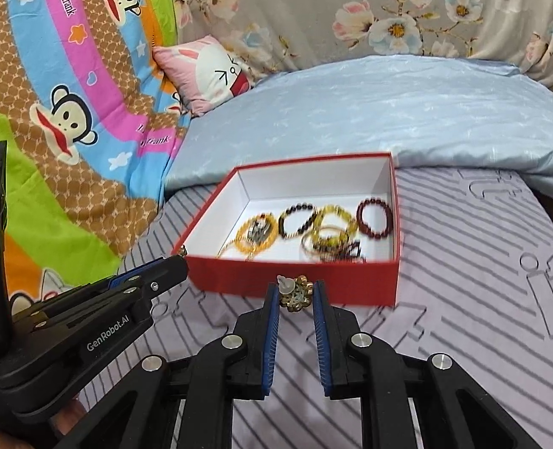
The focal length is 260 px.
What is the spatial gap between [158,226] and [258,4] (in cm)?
97.9

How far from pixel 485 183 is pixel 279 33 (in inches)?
39.83

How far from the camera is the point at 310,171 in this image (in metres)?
0.358

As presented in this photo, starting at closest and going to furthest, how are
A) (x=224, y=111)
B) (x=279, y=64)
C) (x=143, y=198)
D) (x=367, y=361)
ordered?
(x=367, y=361), (x=143, y=198), (x=224, y=111), (x=279, y=64)

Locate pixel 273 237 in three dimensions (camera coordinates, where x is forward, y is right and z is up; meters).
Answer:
(0.334, -0.003, -0.017)

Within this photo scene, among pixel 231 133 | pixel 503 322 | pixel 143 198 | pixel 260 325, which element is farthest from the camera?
pixel 231 133

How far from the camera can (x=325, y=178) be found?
0.358 m

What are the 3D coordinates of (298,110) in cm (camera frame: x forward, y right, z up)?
(61.8, 5.3, 28.7)

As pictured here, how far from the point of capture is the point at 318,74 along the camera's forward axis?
903 millimetres

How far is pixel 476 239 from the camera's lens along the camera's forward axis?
0.764 feet

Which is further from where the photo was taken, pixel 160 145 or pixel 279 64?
pixel 279 64

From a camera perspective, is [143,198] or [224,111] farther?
[224,111]

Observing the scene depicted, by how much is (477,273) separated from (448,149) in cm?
21.9

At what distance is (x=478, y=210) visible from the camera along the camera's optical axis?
0.262m

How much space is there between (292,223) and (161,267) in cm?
22.4

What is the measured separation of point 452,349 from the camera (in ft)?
0.544

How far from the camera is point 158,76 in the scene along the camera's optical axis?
80.6 centimetres

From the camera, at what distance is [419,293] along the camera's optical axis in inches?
8.58

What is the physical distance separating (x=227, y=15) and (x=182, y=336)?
1197mm

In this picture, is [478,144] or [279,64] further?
[279,64]

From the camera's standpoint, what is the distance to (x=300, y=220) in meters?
0.351

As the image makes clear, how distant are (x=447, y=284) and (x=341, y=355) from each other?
205mm

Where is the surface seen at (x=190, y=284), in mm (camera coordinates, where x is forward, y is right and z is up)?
(320, -111, -77)
